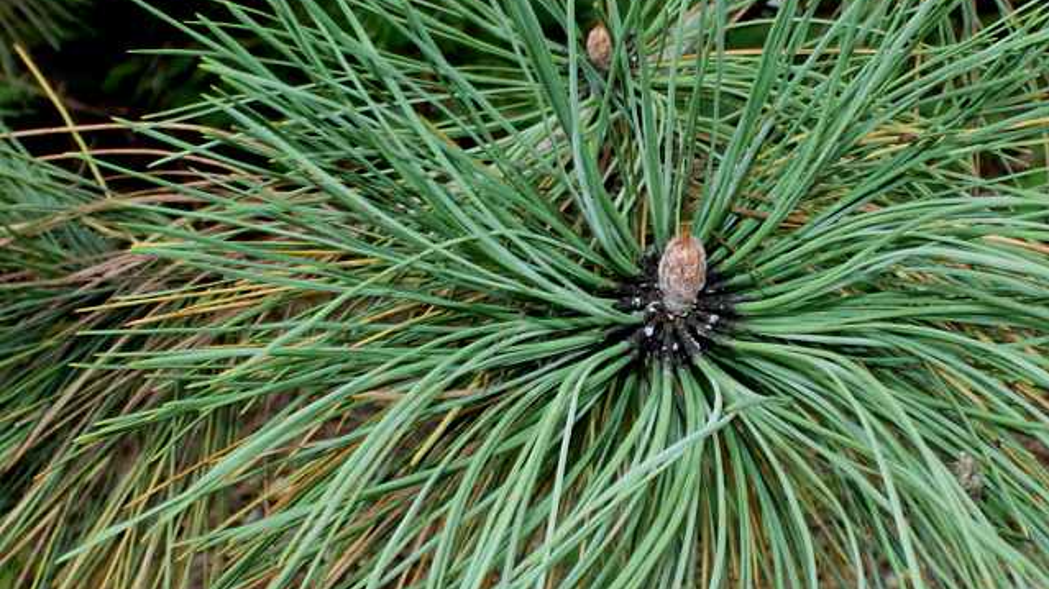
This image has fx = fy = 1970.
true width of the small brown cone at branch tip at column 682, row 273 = 0.013 meters
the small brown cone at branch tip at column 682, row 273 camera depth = 0.523 meters
